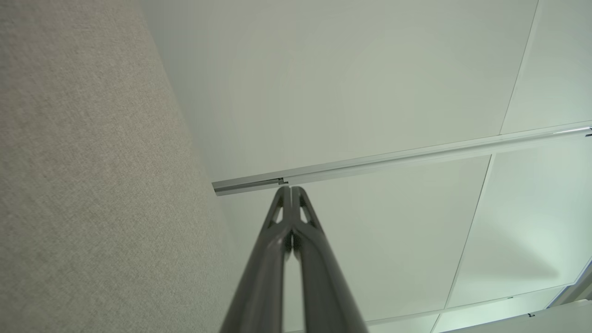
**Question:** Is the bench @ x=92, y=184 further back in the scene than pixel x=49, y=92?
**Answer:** Yes

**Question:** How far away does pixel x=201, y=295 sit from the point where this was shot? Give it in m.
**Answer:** ~0.306 m

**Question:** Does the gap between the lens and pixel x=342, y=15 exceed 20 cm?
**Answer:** Yes

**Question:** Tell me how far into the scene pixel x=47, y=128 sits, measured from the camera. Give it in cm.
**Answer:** ~14.4 cm

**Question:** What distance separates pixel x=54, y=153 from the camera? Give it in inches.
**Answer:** ~5.8 in

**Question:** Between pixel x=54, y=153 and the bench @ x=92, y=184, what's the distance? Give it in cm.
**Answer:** ~3.5 cm

